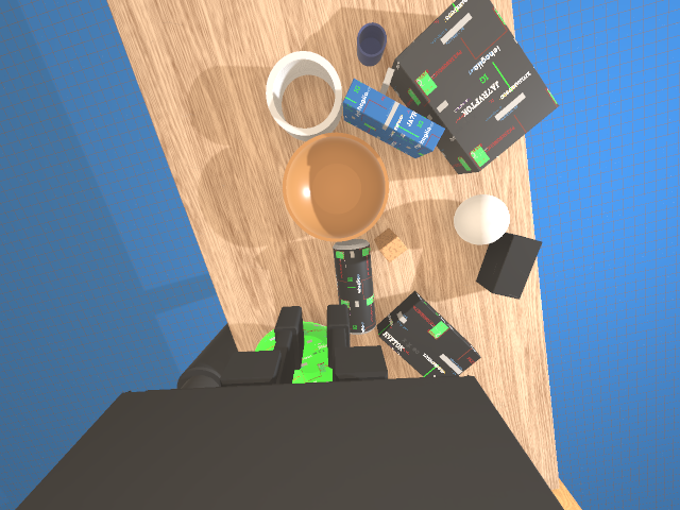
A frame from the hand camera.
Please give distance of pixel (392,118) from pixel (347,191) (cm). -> 12 cm
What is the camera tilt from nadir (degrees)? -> 14°
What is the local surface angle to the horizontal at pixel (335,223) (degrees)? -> 44°
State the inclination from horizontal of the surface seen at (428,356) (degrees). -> 0°
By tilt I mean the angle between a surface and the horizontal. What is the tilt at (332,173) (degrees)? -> 0°
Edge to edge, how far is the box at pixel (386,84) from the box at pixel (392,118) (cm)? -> 2 cm
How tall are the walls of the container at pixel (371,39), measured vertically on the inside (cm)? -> 3 cm
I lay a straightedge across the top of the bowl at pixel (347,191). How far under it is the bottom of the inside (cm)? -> 5 cm
